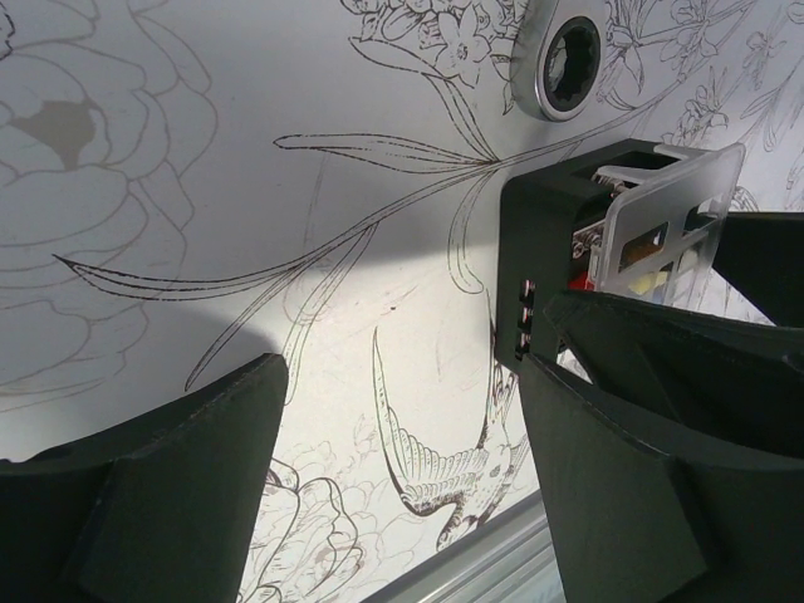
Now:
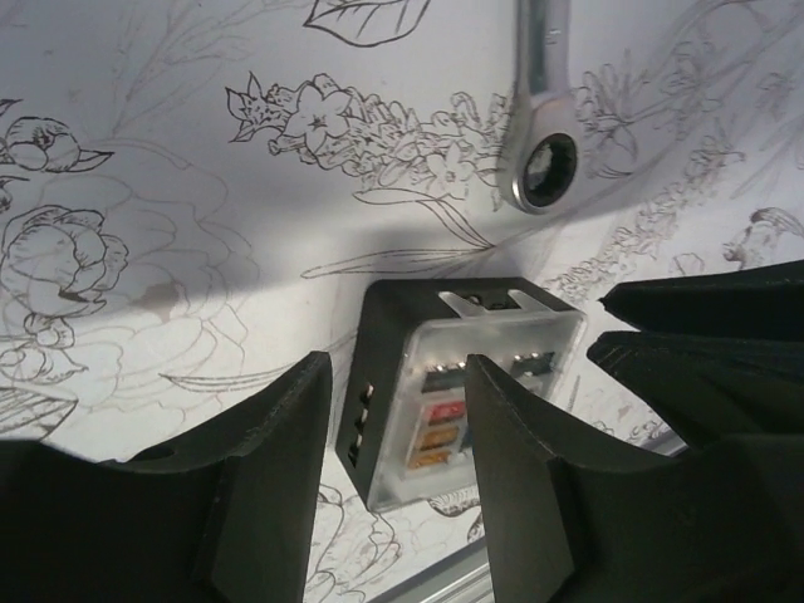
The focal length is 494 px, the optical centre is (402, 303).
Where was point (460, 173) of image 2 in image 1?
[473, 51]
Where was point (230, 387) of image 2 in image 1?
[162, 295]
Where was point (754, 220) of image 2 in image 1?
hidden
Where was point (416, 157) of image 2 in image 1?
[428, 11]
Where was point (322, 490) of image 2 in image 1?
[275, 469]
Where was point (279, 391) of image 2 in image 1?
on the gripper
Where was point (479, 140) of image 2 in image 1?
[497, 12]
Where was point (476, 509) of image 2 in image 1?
[450, 507]
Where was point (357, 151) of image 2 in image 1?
out of view
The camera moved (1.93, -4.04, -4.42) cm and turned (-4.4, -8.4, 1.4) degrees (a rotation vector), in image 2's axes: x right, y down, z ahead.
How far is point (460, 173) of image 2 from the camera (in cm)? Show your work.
Same point in image 1: (473, 51)
Lens distortion: small
With the camera's turn undone = (473, 51) rotated by (4.4, 8.4, -1.4) degrees = (547, -11)
Parallax in y = -11 − 173 = -184 px
Pixels from centre = -11 − 303 = -314 px
Depth = (focal length × move down − pixels from centre × move ahead) ÷ parallax = (494 × (-4.04) − (-314) × (-4.42)) ÷ (-184) = (-1995.76 − 1387.88) ÷ (-184) = -3383.64 ÷ (-184) = 18.4 cm
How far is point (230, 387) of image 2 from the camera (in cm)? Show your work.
Same point in image 1: (162, 295)
Lens distortion: small
With the camera's turn undone = (162, 295) rotated by (4.4, 8.4, -1.4) degrees = (245, 263)
Parallax in y = 263 − 387 = -124 px
Pixels from centre = 263 − 303 = -40 px
Depth = (focal length × move down − pixels from centre × move ahead) ÷ parallax = (494 × (-4.04) − (-40) × (-4.42)) ÷ (-124) = (-1995.76 − 176.8) ÷ (-124) = -2172.56 ÷ (-124) = 17.5 cm
